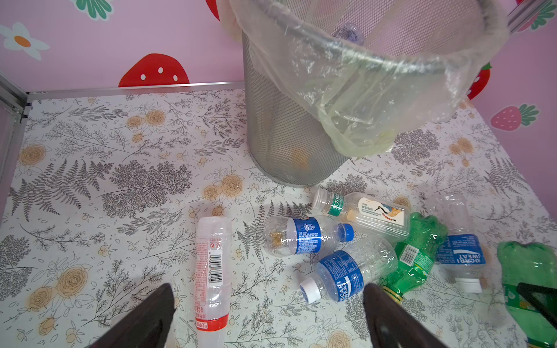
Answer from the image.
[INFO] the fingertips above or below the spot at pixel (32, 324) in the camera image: above
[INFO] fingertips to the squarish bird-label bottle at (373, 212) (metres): 0.304
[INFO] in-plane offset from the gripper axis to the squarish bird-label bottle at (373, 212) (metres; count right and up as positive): (0.183, -0.108)
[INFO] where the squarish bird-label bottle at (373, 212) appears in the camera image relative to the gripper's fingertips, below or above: above
